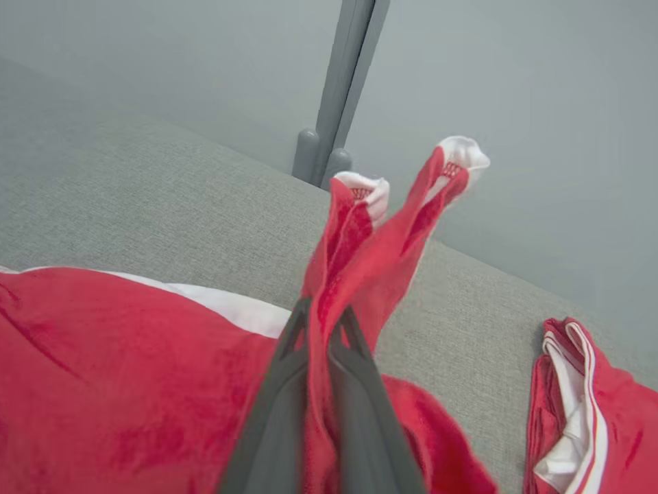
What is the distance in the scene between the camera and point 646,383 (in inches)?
10.95

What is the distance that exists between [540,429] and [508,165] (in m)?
0.39

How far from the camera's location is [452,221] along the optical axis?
604 mm

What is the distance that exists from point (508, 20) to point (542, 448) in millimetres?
433

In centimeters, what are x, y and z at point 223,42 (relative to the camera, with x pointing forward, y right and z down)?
(54.9, -16.8, -32.2)

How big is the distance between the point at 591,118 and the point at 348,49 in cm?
32.7

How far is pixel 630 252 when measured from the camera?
0.52m

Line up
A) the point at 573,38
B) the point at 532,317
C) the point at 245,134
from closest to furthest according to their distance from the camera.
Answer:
the point at 532,317, the point at 573,38, the point at 245,134

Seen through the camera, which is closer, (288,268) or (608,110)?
(288,268)

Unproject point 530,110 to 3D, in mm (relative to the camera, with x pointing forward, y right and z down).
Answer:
(450, 256, -174)

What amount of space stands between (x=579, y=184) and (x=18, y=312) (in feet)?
2.01

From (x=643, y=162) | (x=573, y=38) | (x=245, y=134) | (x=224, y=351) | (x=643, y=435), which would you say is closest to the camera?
(x=224, y=351)

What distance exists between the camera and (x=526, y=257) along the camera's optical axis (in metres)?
0.59

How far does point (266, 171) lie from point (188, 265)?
0.14 metres

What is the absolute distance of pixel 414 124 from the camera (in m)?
0.52

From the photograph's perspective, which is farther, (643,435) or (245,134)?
(245,134)

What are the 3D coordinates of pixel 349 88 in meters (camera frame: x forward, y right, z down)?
(0.545, 0.030, -0.245)

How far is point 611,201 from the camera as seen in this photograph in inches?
18.92

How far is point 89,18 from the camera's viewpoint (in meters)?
0.60

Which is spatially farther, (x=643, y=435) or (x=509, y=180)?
(x=509, y=180)

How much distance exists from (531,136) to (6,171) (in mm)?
566

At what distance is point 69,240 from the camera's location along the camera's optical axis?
216mm

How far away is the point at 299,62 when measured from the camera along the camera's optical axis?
53.1 cm
